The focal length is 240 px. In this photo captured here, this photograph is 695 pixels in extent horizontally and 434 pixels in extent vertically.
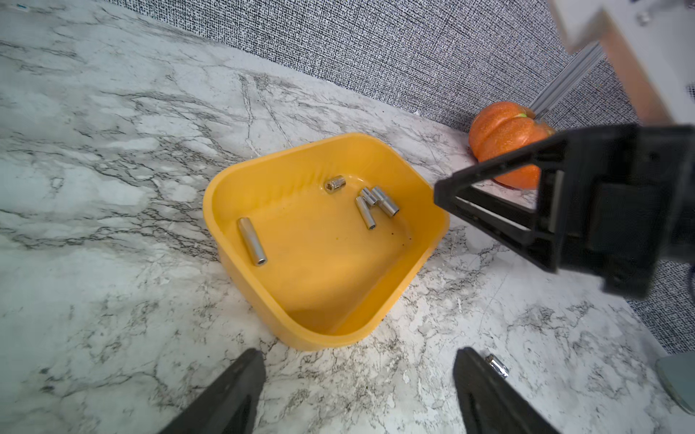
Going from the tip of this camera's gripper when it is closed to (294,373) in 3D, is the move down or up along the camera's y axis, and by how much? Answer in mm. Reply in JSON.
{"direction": "down", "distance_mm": 58}

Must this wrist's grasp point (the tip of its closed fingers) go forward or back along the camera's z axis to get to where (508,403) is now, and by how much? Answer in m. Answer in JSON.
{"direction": "back", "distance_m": 0.031}

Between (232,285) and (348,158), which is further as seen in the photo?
(348,158)

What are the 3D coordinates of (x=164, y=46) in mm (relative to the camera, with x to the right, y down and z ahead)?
(-259, -222, 331)

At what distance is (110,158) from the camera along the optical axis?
215 millimetres

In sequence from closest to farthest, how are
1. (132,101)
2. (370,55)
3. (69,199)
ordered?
(69,199), (132,101), (370,55)

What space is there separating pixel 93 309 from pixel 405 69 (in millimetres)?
596

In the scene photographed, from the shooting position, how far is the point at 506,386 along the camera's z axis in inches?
2.79

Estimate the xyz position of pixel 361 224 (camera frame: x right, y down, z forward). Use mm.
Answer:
(8, 6, 294)

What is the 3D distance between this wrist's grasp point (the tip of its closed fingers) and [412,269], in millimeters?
120

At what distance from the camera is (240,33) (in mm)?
418

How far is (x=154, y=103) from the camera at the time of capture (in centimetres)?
27.0

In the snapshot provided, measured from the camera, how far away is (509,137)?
1.567ft

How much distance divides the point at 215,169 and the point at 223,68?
198 mm

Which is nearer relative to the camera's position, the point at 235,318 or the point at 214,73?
the point at 235,318

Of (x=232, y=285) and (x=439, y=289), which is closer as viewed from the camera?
(x=232, y=285)

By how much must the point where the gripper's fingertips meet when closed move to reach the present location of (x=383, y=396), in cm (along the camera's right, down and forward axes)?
(2.4, 8.6, 10.4)

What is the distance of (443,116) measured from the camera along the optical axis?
2.107 ft

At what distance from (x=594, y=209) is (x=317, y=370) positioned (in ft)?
0.640

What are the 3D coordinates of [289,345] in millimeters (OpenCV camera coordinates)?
(-51, 93, 191)

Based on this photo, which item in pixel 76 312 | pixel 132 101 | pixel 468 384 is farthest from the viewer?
pixel 132 101

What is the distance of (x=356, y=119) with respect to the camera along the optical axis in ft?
1.439

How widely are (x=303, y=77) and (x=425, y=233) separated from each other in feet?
1.137

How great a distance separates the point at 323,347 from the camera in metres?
0.151

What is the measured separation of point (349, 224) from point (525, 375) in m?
0.255

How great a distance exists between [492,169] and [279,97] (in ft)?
1.101

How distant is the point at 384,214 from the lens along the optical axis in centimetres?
32.3
